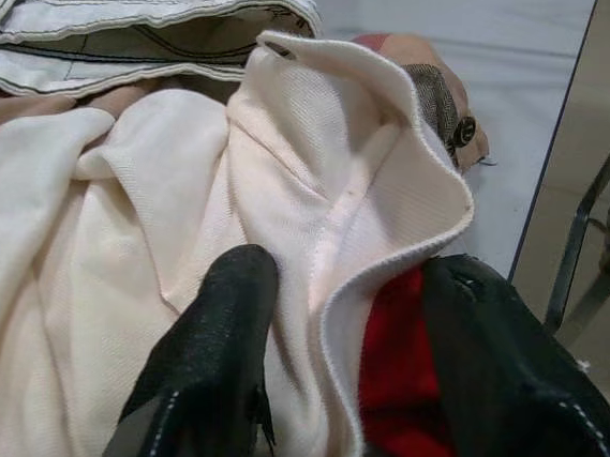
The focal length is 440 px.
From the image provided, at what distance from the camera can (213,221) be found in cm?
11.6

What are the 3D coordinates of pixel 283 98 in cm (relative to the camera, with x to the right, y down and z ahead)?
(-0.6, -3.6, 12.1)

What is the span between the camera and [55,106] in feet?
0.504

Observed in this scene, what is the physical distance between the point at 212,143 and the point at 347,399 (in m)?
0.082

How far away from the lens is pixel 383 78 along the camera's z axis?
11.3 centimetres

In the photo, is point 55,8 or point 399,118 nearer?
point 399,118

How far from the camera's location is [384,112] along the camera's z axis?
0.394ft

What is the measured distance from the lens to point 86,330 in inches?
3.72

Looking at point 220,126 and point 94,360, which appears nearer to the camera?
point 94,360

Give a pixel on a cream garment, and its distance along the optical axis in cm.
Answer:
(158, 193), 11.1 cm

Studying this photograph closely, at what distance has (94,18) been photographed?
0.171 meters

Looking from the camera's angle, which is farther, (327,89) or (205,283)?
(327,89)

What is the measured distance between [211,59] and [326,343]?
0.141 metres

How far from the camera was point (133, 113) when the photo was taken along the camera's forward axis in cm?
13.9

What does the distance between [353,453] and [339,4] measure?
27.4 centimetres

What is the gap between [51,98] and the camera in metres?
0.157

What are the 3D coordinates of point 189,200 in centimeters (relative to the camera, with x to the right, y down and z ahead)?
(-3.1, -0.7, 11.6)

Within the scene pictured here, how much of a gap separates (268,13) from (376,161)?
91mm
